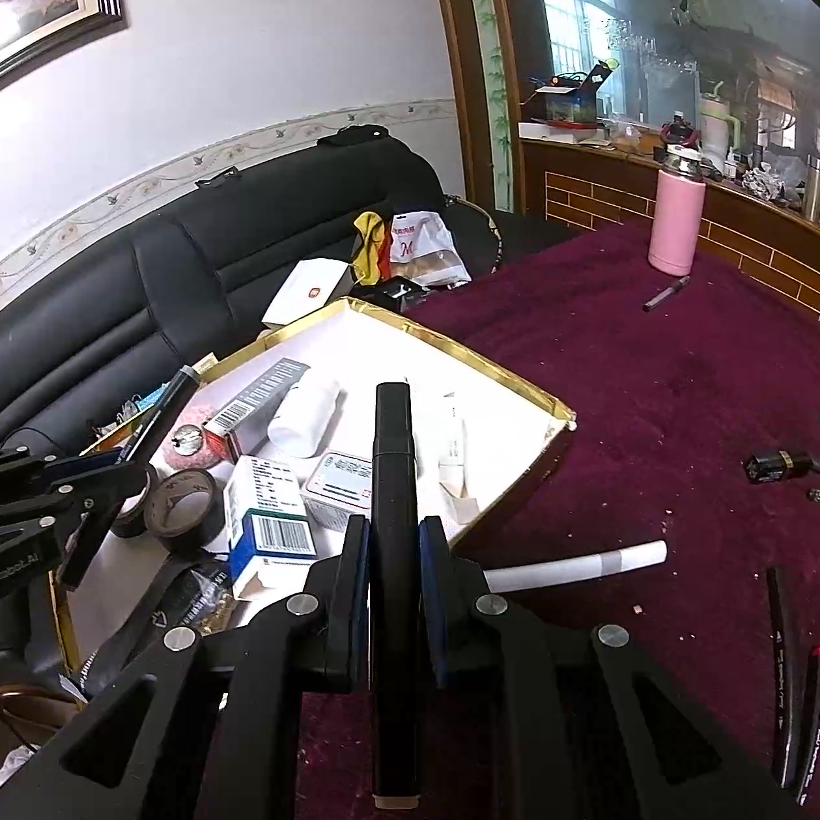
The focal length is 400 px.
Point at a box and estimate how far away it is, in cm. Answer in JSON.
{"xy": [338, 489], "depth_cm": 20.8}
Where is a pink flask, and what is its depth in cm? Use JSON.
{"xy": [682, 189], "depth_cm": 33.2}
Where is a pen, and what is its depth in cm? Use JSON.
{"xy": [682, 283], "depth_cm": 39.0}
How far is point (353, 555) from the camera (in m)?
0.098
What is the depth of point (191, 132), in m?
0.893
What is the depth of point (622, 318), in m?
0.355
